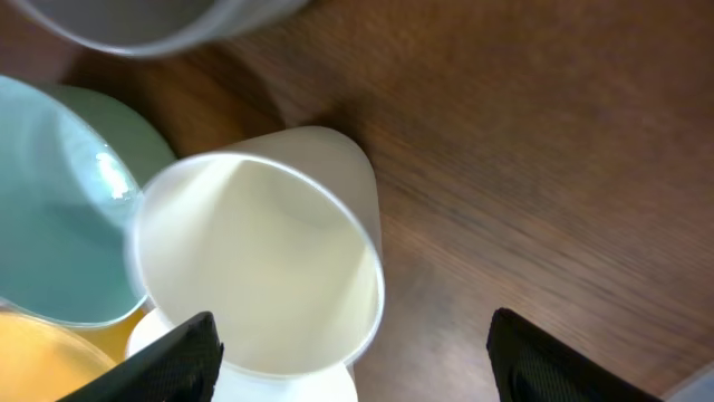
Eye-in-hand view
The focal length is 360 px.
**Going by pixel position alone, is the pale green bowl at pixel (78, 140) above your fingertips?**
Yes.

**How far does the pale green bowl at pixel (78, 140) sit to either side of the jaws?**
14.5 cm left.

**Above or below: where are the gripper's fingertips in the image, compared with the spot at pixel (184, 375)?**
Above.

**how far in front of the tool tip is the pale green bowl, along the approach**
11.1 cm.

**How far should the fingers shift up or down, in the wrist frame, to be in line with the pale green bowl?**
1.9 cm up.

